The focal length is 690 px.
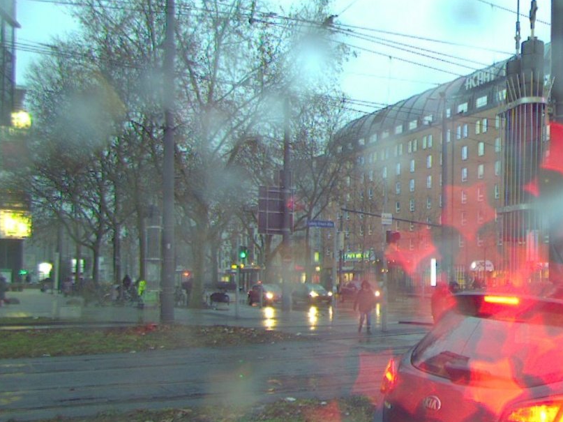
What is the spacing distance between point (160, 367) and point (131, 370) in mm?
531

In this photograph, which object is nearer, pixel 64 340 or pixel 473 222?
pixel 473 222

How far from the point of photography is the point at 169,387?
9.93 metres

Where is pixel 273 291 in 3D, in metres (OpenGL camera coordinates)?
(-0.40, -5.19, -46.61)

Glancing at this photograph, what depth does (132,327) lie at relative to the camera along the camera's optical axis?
19783 millimetres

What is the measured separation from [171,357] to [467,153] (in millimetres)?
8744

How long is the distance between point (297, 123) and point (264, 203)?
4634 mm

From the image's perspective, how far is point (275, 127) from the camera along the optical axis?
39066 mm

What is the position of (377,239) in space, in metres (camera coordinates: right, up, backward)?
(2.97, -0.84, -21.12)

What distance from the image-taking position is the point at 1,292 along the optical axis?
39.0 meters

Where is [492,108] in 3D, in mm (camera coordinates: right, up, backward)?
(1931, 910, -6138)

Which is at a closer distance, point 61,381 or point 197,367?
point 61,381

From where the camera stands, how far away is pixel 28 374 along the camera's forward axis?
36.8ft

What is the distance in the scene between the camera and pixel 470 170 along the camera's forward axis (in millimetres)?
6116

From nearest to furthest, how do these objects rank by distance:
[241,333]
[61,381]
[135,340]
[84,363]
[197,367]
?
[61,381] < [197,367] < [84,363] < [135,340] < [241,333]

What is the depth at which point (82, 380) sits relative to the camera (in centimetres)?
1070

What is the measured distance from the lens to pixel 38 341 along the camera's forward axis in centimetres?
1659

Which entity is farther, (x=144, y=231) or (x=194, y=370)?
(x=144, y=231)

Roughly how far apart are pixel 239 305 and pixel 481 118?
31.6 meters

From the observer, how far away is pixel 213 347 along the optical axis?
15.2 m

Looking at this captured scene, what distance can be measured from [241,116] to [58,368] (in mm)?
24871

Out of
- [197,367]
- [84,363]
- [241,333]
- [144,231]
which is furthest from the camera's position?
[144,231]

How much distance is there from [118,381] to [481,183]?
6740mm
